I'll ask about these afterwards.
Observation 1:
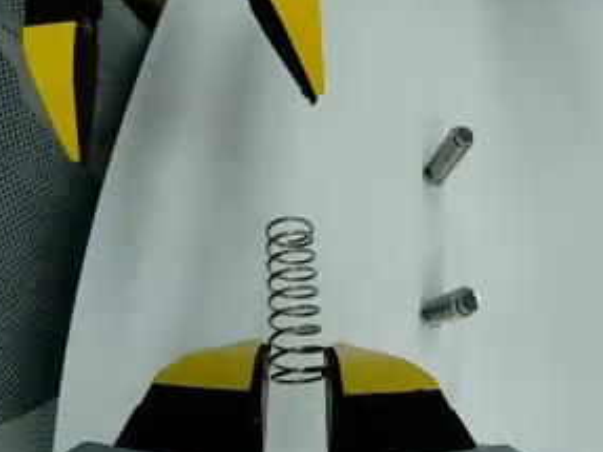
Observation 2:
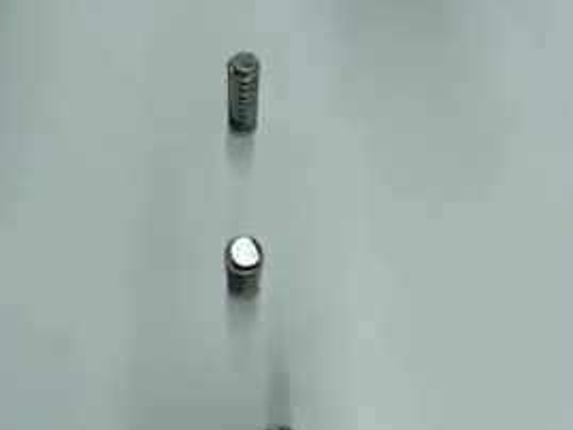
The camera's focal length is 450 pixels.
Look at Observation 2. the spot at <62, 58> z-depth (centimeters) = 26.6
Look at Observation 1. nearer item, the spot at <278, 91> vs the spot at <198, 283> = spot at <198, 283>
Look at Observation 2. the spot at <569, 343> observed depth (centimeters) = 23.3
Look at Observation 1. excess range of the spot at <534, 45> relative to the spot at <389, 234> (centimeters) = 5.9
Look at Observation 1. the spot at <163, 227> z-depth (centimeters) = 27.1
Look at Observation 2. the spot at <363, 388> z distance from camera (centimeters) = 21.2
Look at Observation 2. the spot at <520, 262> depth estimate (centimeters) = 24.7
